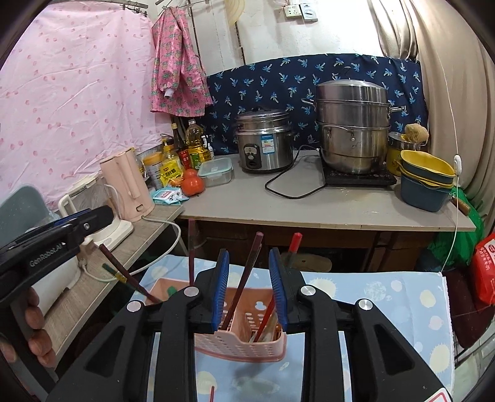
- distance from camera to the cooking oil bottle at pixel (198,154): 0.896 m.
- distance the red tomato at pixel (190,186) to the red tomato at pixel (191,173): 0.100 m.
